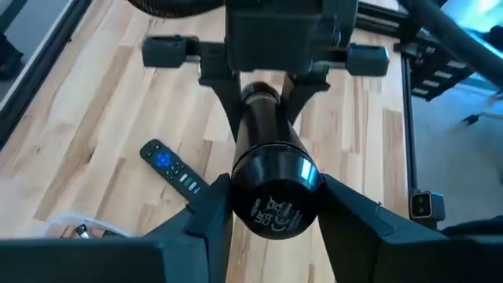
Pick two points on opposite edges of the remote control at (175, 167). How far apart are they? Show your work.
True size ≈ 4.0 cm
Opposite edges: (165, 179), (182, 160)
Size in the image = √((182 - 165)² + (179 - 160)²) = 25 px
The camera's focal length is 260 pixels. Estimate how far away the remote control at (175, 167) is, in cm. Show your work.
Depth = focal length × true size / size in the image = 260 × 4.0 / 25 = 41.6 cm
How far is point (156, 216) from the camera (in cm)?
41.0
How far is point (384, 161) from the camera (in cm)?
50.9
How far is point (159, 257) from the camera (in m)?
0.04
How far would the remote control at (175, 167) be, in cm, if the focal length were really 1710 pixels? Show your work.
Depth = focal length × true size / size in the image = 1710 × 4.0 / 25 = 273.6 cm
